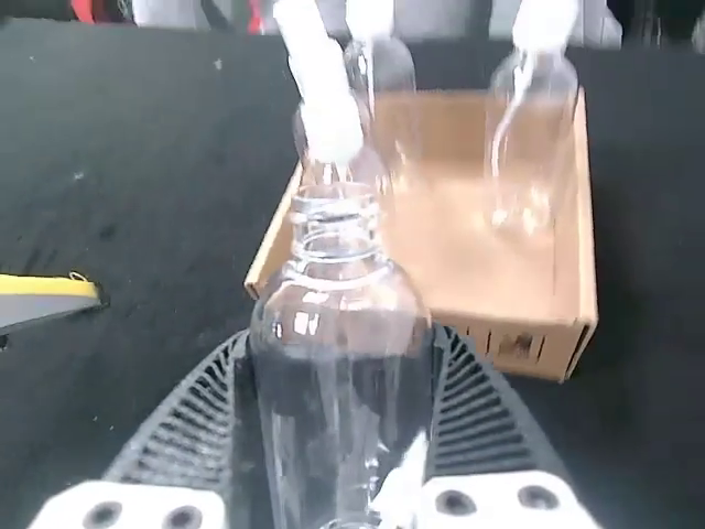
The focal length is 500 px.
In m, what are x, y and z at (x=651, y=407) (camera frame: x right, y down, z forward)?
(0.134, 0.065, 0.221)

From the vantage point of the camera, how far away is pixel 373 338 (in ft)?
0.347

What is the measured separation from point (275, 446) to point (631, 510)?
166 millimetres

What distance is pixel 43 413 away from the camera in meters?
0.269

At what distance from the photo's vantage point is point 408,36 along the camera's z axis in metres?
0.430

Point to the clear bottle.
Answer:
(336, 287)

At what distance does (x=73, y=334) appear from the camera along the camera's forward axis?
0.297 metres

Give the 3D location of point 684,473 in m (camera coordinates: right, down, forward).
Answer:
(0.138, 0.088, 0.203)

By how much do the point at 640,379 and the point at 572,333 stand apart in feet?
0.177

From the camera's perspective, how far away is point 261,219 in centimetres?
32.7

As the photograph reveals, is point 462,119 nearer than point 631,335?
No

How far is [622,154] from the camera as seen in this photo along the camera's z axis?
0.308 metres

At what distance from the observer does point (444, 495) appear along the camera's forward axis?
0.076 metres

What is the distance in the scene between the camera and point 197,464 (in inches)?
3.40

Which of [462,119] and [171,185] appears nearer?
[462,119]

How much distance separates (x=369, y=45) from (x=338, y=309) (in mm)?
192

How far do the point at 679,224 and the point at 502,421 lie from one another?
242mm

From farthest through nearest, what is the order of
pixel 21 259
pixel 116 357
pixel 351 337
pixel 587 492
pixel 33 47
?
pixel 33 47, pixel 21 259, pixel 116 357, pixel 587 492, pixel 351 337
